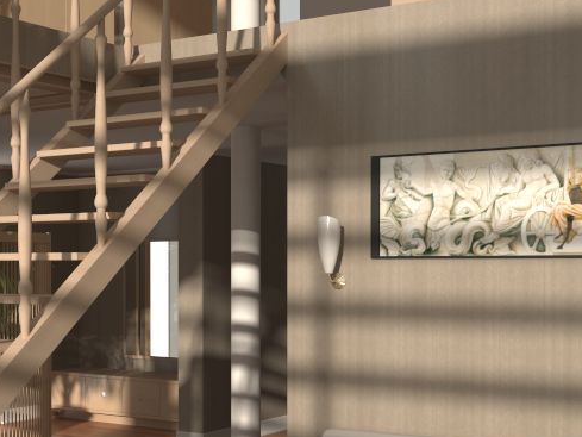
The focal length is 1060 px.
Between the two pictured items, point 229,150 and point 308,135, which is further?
point 229,150

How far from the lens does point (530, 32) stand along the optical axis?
187 inches

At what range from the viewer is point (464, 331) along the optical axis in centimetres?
484

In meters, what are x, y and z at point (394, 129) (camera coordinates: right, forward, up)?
(0.49, 5.07, 0.42)

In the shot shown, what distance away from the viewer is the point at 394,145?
5067mm

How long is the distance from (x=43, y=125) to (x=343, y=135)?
2.59 m

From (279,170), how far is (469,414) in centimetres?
490

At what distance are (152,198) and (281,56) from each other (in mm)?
1274

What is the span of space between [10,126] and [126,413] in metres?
3.43

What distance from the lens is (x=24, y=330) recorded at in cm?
382

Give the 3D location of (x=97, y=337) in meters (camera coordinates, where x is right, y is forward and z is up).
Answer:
(-1.94, 10.41, -1.19)

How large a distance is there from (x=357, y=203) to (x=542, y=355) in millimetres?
1140

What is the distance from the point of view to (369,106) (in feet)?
16.9

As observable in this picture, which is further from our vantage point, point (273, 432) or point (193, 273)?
point (273, 432)

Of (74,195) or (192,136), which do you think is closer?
(192,136)

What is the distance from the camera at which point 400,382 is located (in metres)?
5.00

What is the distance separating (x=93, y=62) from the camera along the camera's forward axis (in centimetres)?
573

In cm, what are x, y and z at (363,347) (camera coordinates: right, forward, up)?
(35, 511, -62)

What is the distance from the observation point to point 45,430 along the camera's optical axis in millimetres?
5420

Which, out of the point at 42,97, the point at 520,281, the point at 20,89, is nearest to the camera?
the point at 20,89

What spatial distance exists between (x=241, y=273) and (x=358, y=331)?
6.64 ft

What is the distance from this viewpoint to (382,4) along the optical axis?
30.3ft

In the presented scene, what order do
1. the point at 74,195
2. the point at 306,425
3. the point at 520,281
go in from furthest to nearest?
1. the point at 74,195
2. the point at 306,425
3. the point at 520,281
